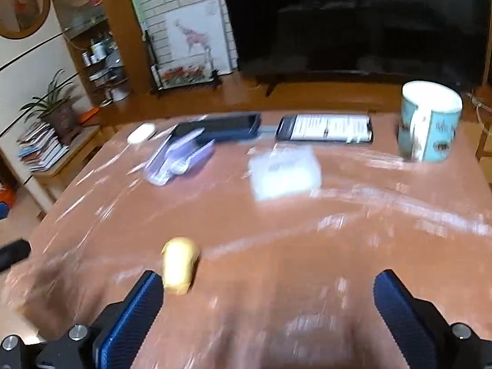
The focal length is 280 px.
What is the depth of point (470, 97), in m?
1.011
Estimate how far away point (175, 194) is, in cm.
36.4
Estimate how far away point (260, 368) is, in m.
0.195
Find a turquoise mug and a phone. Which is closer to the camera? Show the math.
Turquoise mug: at (432, 108), depth ≈ 27.7 cm
Phone: at (352, 129), depth ≈ 39.1 cm
Comparison: 27.7 < 39.1
Closer to the camera: turquoise mug
